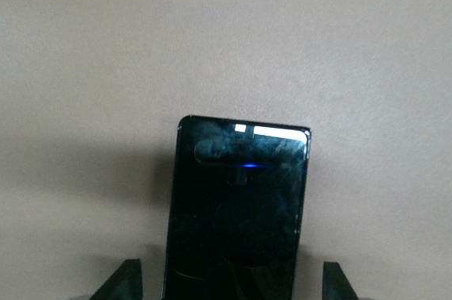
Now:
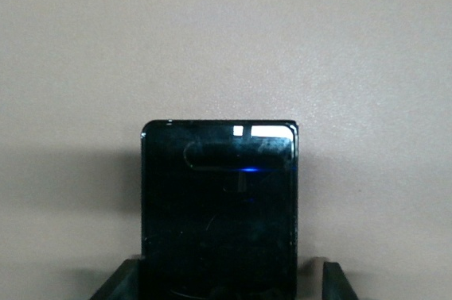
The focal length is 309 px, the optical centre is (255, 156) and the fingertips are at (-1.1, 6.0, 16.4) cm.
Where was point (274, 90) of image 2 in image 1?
[294, 99]
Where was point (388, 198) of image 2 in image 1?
[380, 201]
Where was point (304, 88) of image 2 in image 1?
[319, 100]
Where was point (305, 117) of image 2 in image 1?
[317, 126]
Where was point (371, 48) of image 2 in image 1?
[379, 72]
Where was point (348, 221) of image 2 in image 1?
[344, 217]
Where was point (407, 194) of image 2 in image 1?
[397, 199]
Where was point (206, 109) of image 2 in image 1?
[234, 109]
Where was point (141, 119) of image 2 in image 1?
[177, 113]
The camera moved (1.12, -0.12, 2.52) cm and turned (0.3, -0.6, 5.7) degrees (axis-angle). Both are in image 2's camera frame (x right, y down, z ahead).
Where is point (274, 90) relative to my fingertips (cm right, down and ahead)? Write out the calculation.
Same point in image 1: (294, 99)
Lens distortion: small
With the camera's turn undone = (294, 99) rotated by (-0.3, 0.6, -5.7) degrees = (291, 97)
Disparity in x = 291 − 274 = 17 px
Pixels from centre = 291 − 255 = 36 px
Depth = (focal length × move right − pixels from centre × move ahead) ÷ disparity = (309 × 1.12 − 36 × 2.52) ÷ 17 = (346.08 − 90.72) ÷ 17 = 255.36 ÷ 17 = 15.0 cm
Right of the camera = (x − centre x) × depth ÷ focal length = (274 − 255) × 15.0 ÷ 309 = 0.9 cm
Down from the camera = (y − centre y) × depth ÷ focal length = (90 − 156) × 15.0 ÷ 309 = -3.2 cm
Offset = (right, down, depth) − fingertips = (0.9, -3.2, 15.0) − (-1.1, 6.0, 16.4) = (2.0, -9.2, -1.4) cm
Would the fingertips close on that exact spot? no
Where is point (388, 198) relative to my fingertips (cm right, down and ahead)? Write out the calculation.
Same point in image 1: (380, 201)
Lens distortion: small
With the camera's turn undone = (380, 201) rotated by (-0.3, 0.6, -5.7) degrees = (388, 190)
Disparity in y = 190 − 198 = -8 px, too small to triangulate
Estimated depth ≈ 15.1 cm
Right of the camera = (x − centre x) × depth ÷ focal length = (388 − 255) × 15.1 ÷ 309 = 6.5 cm
Down from the camera = (y − centre y) × depth ÷ focal length = (198 − 156) × 15.1 ÷ 309 = 2.1 cm
Offset = (right, down, depth) − fingertips = (6.5, 2.1, 15.1) − (-1.1, 6.0, 16.4) = (7.6, -3.9, -1.3) cm
Would the fingertips close on that exact spot? no
